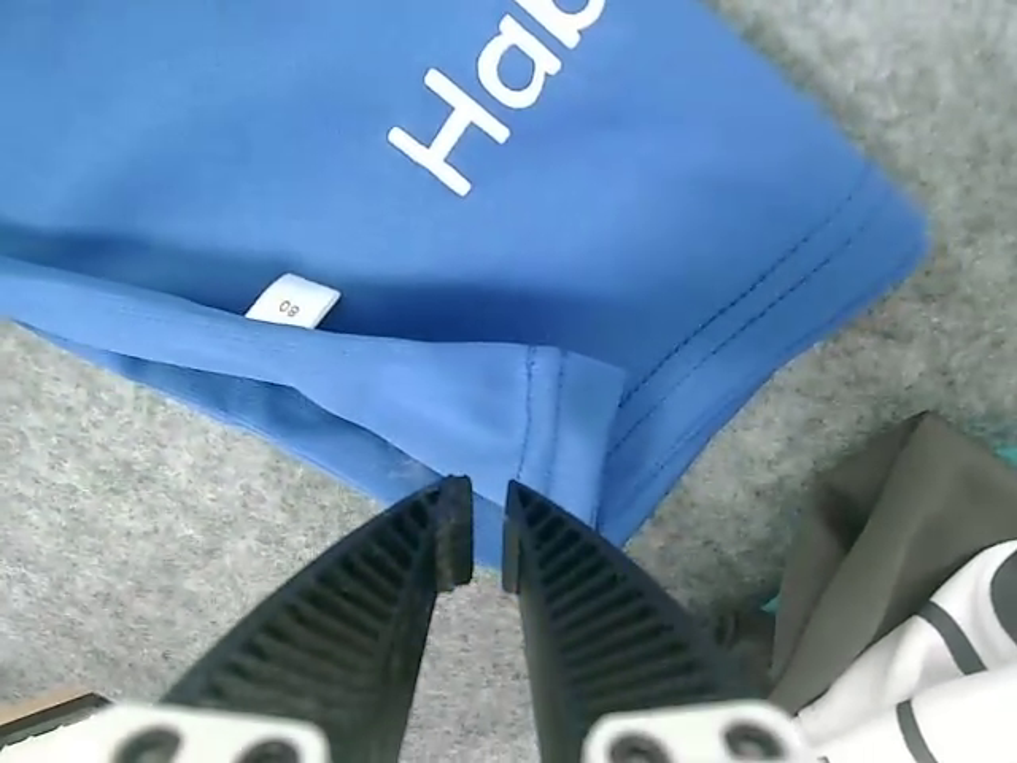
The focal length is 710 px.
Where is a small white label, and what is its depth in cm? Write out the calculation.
Location: (294, 301)
Opposite edges: (260, 295), (333, 306)
Span in pixels = sqrt((333 - 260)**2 + (306 - 295)**2) = 74 px
Physical span ~ 1.7 cm
Distance = focal length * physical span / span in pixels = 710 * 1.7 / 74 = 16.3 cm
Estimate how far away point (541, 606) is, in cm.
10.0
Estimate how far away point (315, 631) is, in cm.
9.1
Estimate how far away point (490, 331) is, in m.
0.166
